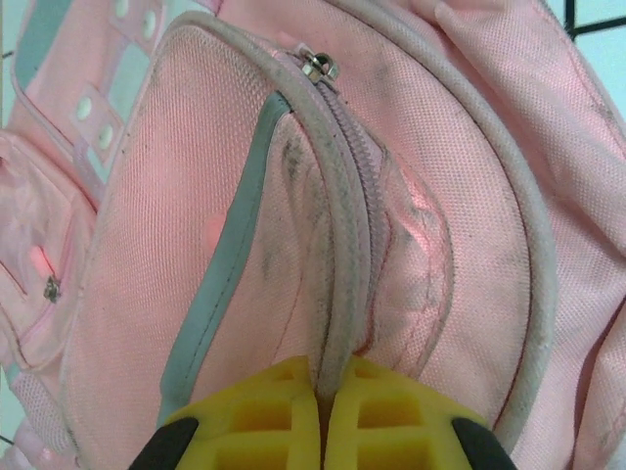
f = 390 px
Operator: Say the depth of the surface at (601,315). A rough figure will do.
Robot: I'd estimate 107 mm.
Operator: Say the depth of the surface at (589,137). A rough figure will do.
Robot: I'd estimate 103 mm.
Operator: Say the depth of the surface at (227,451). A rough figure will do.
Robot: I'd estimate 59 mm.
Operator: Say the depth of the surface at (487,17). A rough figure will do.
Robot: I'd estimate 112 mm.
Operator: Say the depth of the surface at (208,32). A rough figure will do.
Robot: I'd estimate 114 mm.
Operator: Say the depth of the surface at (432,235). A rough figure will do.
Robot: I'd estimate 97 mm.
